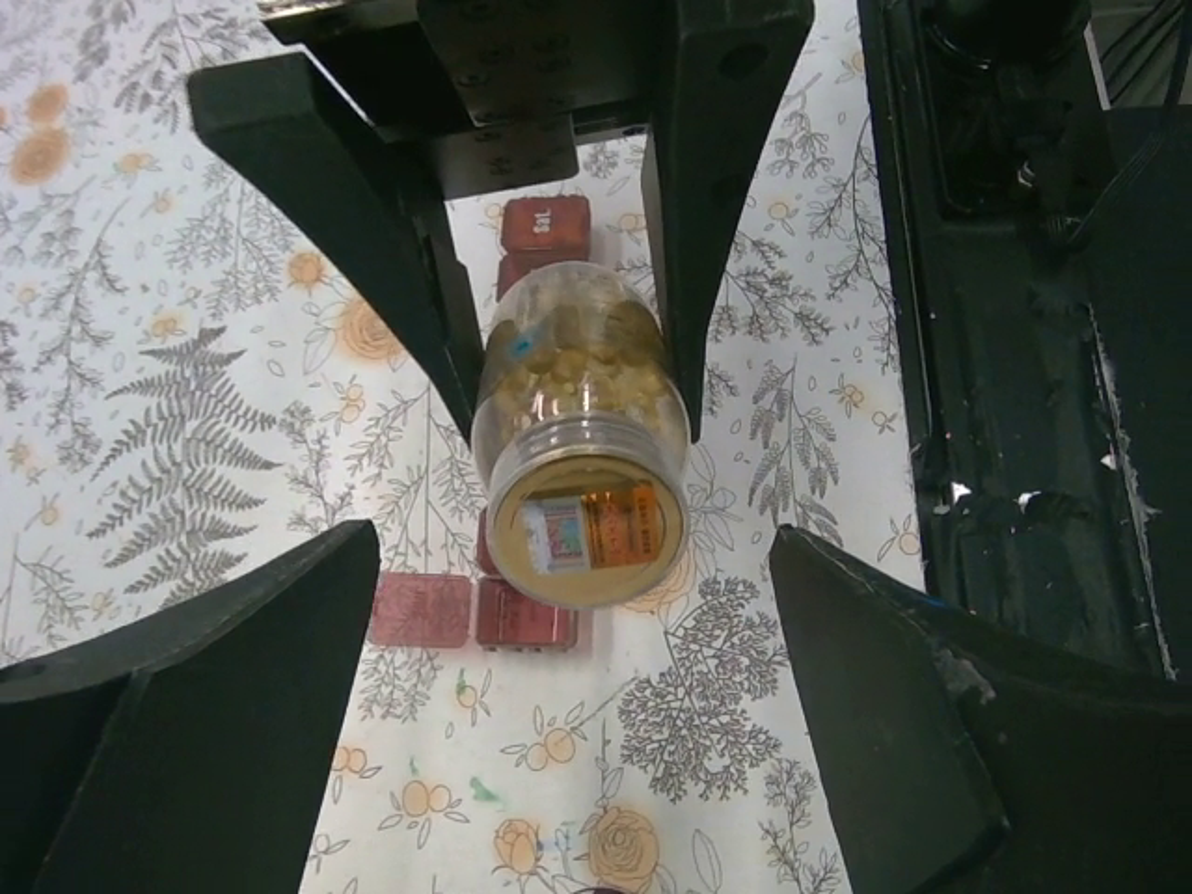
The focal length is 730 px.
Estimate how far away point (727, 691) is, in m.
0.276
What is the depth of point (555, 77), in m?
0.141
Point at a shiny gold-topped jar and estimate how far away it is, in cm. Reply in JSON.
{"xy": [582, 433], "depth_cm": 13.9}
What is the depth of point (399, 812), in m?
0.283
